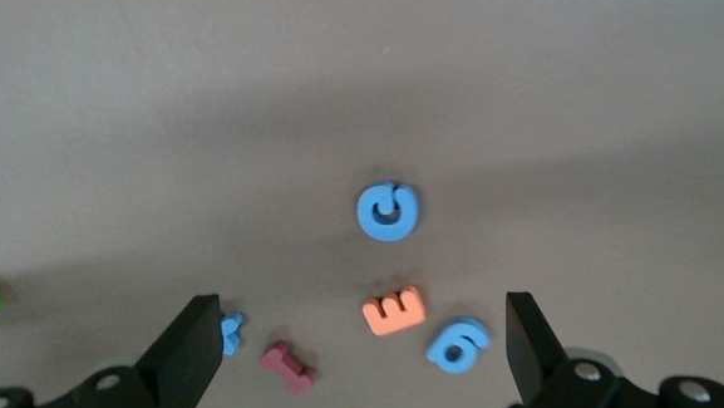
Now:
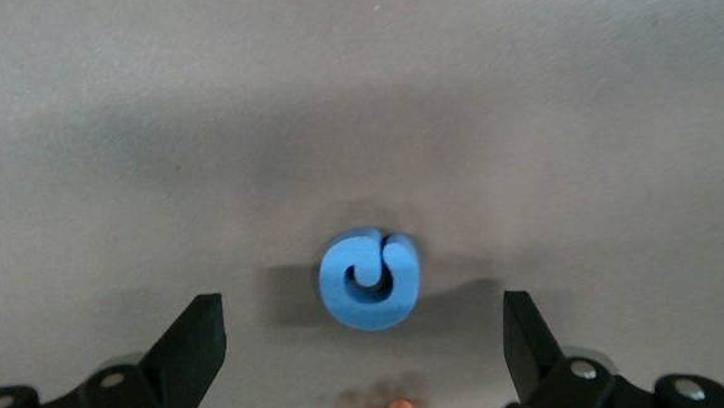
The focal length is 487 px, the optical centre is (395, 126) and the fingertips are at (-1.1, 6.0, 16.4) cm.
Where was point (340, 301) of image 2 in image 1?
[369, 224]
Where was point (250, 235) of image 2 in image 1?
[303, 184]
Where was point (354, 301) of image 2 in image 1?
[377, 223]
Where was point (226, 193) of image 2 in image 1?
[282, 157]
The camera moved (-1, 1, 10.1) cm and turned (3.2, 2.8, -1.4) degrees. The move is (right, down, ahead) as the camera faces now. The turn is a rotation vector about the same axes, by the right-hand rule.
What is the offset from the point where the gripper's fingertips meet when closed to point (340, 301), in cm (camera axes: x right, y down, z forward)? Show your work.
Same point in image 1: (369, 224)
Lens distortion: small
Corrected for the turn = (369, 224) rotated by (-3.2, -2.8, 1.4) degrees = (342, 252)
Shift in y = 252 - 301 = -49 px
Pixels from centre = 252 - 126 = 126 px
Depth = (focal length × move down - pixels from centre × move ahead) / shift = (487 × 1 - 126 × 10.1) / (-49) = (487 - 1272.6) / (-49) = -785.6 / (-49) = 16.0 cm
Right of the camera = (x - centre x) × depth / focal length = (340 - 395) × 16.0 / 487 = -1.8 cm
Down from the camera = (y - centre y) × depth / focal length = (301 - 126) × 16.0 / 487 = 5.7 cm
From the fingertips = (right, down, depth) - fingertips = (-1.8, 5.7, 16.0) - (-1.1, 6.0, 16.4) = (-0.7, -0.3, -0.4) cm
Would the fingertips close on that exact spot? yes
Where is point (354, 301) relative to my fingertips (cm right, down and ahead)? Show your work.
Same point in image 1: (377, 223)
Lens distortion: small
Corrected for the turn = (377, 223) rotated by (-3.2, -2.8, 1.4) degrees = (350, 251)
Shift in y = 251 - 301 = -50 px
Pixels from centre = 251 - 126 = 125 px
Depth = (focal length × move down - pixels from centre × move ahead) / shift = (487 × 1 - 125 × 10.1) / (-50) = (487 - 1262.5) / (-50) = -775.5 / (-50) = 15.5 cm
Right of the camera = (x - centre x) × depth / focal length = (354 - 395) × 15.5 / 487 = -1.3 cm
Down from the camera = (y - centre y) × depth / focal length = (301 - 126) × 15.5 / 487 = 5.6 cm
From the fingertips = (right, down, depth) - fingertips = (-1.3, 5.6, 15.5) - (-1.1, 6.0, 16.4) = (-0.2, -0.4, -0.9) cm
Would the fingertips close on that exact spot? yes
